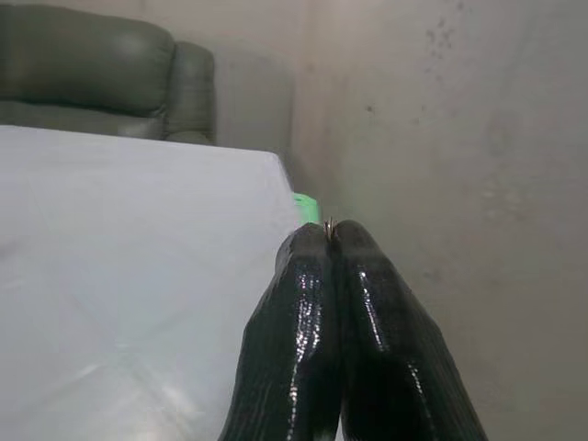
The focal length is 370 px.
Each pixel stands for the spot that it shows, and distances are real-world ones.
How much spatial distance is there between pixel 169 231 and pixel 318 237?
32.3cm

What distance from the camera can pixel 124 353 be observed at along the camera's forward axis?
226 mm

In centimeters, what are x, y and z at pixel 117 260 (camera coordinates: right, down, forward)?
(-15.1, 3.9, 32.1)

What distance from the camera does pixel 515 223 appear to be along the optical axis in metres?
0.419

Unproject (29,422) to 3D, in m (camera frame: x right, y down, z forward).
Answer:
(-0.125, 0.099, 0.179)

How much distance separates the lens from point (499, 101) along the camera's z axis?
45.3cm

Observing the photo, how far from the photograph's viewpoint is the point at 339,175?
3.195 feet

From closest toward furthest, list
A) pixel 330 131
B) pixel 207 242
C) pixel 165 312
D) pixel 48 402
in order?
pixel 48 402 → pixel 165 312 → pixel 207 242 → pixel 330 131

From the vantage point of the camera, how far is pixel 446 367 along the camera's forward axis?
6.0cm

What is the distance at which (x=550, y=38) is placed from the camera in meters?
0.389

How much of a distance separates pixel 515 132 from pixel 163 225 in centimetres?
40.4

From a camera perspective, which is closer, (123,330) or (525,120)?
(123,330)

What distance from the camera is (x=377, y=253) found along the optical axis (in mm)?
76

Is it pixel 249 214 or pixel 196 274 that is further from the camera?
pixel 249 214

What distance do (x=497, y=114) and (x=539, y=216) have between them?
141 millimetres

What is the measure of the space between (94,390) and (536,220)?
1.367 feet

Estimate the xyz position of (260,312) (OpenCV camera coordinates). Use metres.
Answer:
(-0.006, 0.017, 0.066)

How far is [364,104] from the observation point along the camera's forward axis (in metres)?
0.844

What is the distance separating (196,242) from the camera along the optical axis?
372 mm

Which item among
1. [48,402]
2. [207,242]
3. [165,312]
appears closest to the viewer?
[48,402]

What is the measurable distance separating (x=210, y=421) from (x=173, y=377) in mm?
36
